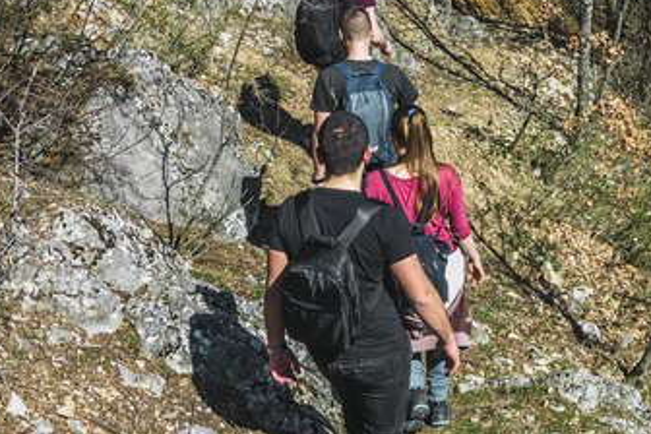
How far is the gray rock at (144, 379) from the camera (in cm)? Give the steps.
Endpoints: (119, 375), (164, 387)
Physical size ≈ 20.9 cm
Size in the image = sqrt((164 - 119)^2 + (387 - 375)^2) = 47 px
Focal length ≈ 980 px
Distance = focal length * physical size / size in the image = 980 * 20.9 / 47 = 435.8 cm
